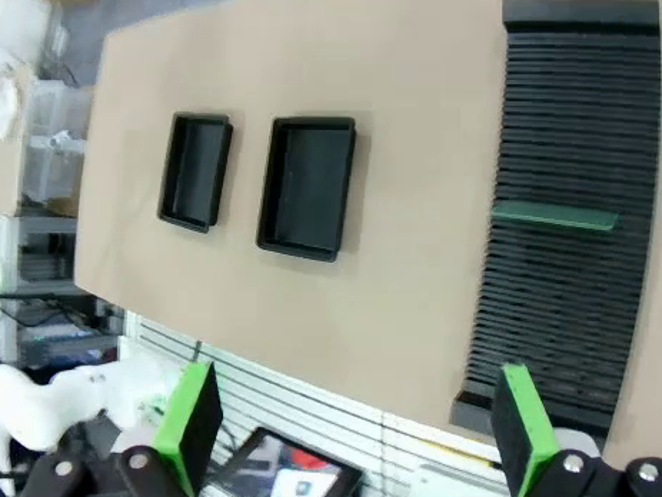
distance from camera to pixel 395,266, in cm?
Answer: 63.7 centimetres
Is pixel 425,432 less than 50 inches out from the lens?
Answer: yes
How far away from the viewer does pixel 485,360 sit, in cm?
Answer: 54.7 centimetres
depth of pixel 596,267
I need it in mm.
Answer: 476 millimetres
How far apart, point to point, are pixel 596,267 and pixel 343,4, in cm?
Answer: 49.3 centimetres
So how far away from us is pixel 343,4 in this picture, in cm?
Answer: 67.7 centimetres
